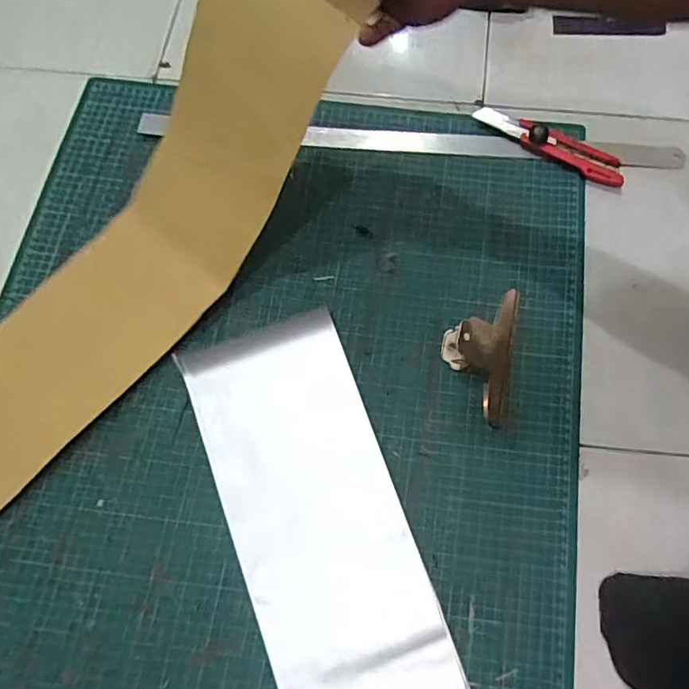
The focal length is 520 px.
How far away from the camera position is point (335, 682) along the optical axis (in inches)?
16.95

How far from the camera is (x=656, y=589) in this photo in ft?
1.35

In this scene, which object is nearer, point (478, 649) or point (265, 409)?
point (478, 649)

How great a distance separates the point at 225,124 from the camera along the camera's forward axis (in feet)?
1.65

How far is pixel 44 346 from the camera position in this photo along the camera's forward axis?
545mm

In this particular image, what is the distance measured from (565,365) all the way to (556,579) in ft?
0.66

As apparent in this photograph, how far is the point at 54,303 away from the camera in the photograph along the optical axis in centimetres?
55.2

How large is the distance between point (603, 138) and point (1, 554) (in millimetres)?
734

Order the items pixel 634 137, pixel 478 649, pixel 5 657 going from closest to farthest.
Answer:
pixel 478 649, pixel 5 657, pixel 634 137

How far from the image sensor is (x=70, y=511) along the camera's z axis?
1.693 ft

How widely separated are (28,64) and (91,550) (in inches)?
22.75

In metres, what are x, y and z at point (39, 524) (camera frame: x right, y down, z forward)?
(-0.266, 0.164, 0.515)

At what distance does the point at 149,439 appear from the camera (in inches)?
20.74

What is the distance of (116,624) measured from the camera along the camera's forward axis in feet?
1.55

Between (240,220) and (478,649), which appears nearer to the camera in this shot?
(478,649)

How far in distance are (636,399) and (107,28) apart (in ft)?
2.40

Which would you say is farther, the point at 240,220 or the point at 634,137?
the point at 634,137

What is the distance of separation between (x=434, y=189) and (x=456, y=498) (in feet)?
1.10

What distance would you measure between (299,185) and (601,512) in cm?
46.0

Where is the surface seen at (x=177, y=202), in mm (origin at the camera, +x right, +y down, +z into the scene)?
(-154, -135, 542)

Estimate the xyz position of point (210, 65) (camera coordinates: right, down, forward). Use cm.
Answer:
(-11.4, -25.0, 50.4)

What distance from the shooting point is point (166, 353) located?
0.54 m

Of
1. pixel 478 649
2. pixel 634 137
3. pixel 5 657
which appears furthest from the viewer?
pixel 634 137
